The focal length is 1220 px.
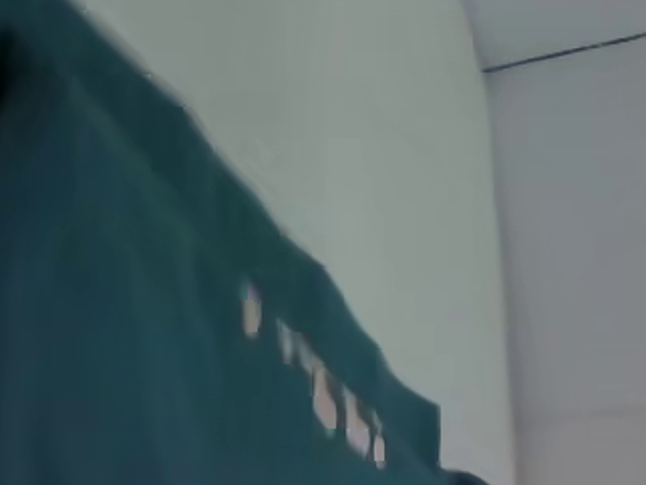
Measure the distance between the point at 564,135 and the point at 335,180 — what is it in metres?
0.592

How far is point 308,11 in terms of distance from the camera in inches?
23.84

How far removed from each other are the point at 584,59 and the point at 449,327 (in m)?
0.449

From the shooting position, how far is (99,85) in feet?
1.141

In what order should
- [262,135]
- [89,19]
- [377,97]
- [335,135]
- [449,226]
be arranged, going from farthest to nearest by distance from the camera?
[449,226] → [377,97] → [335,135] → [262,135] → [89,19]

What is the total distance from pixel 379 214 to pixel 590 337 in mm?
413

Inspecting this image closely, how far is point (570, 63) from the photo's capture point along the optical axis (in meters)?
1.183

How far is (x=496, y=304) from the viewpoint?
1.039 metres

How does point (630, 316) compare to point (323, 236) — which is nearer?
point (323, 236)

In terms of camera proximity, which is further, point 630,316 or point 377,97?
point 630,316

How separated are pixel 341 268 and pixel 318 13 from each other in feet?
0.440

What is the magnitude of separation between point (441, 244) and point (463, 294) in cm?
6.5

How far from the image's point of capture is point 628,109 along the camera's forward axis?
44.87 inches

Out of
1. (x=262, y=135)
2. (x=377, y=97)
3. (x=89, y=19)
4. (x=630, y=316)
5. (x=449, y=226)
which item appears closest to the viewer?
(x=89, y=19)

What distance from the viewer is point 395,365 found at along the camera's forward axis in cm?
66.4

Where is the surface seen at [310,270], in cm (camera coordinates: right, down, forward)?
(-0.5, 1.2, 52.3)

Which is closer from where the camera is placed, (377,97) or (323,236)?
(323,236)

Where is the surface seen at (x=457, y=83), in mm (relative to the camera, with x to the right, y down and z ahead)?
(112, -133, 1036)

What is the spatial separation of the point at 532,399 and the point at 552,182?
0.693 ft

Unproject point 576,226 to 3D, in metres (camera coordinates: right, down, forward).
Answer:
(0.218, -0.015, 1.096)

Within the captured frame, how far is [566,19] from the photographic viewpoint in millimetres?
1150

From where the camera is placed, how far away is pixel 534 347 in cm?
105.0

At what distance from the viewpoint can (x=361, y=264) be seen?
0.623 metres
